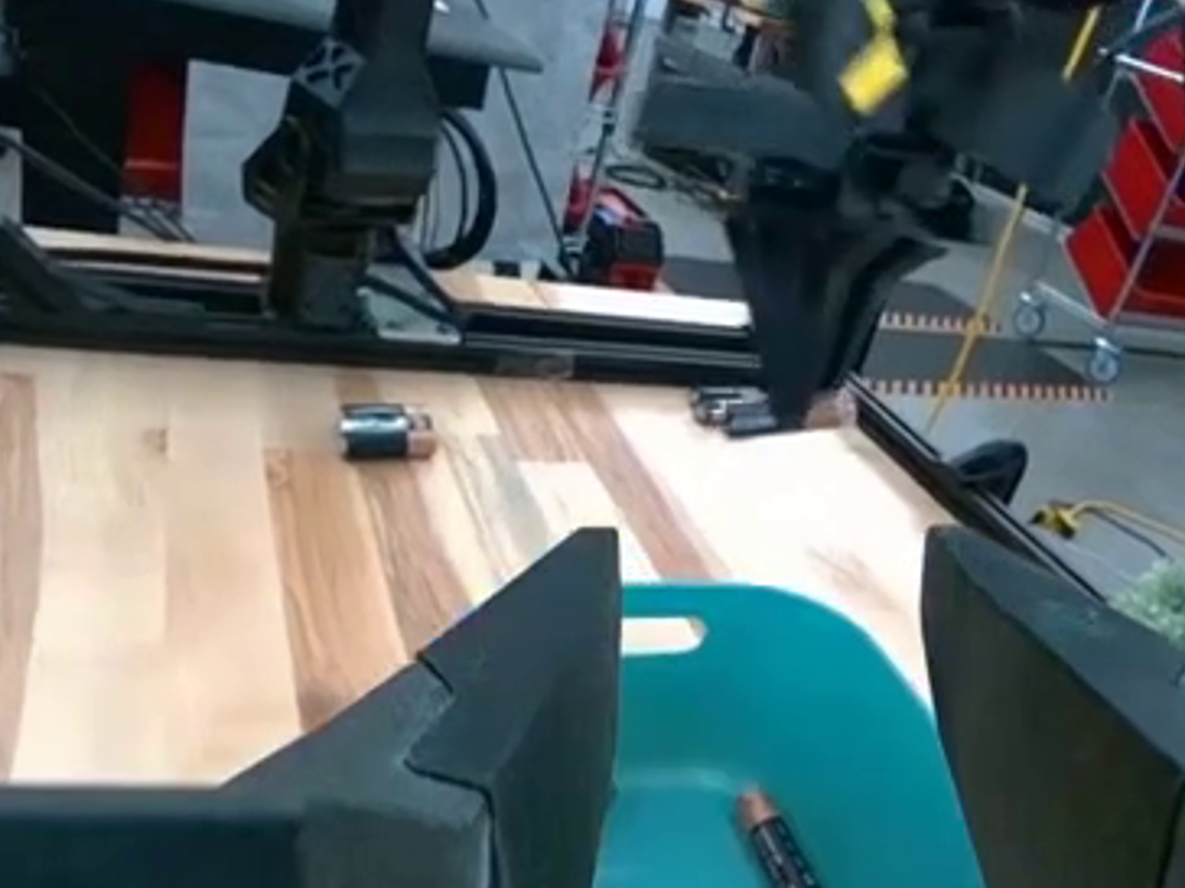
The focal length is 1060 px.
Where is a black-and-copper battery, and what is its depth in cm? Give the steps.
Location: (385, 434)
Edges: (340, 432), (434, 432)
Apparent size = 434 - 340 = 94 px
Actual size: about 4.9 cm
Depth = focal length * actual size / apparent size = 1060 * 4.9 / 94 = 55.3 cm
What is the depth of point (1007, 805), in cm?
8.3
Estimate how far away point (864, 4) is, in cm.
33.7
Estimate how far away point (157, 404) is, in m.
0.54
